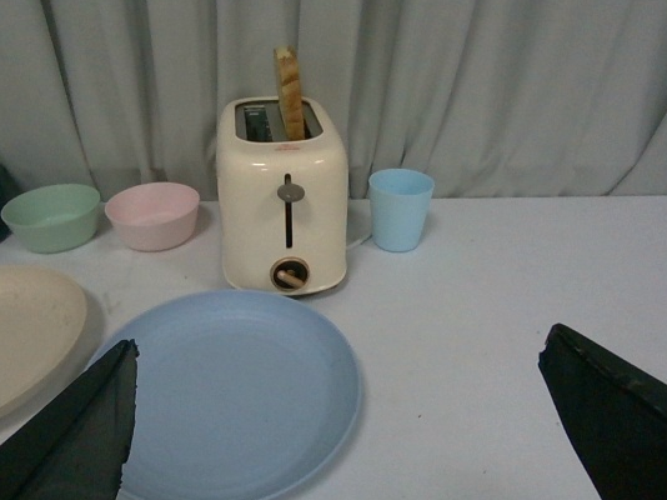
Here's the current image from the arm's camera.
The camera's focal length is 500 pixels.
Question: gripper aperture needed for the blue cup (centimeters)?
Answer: 6.6 centimeters

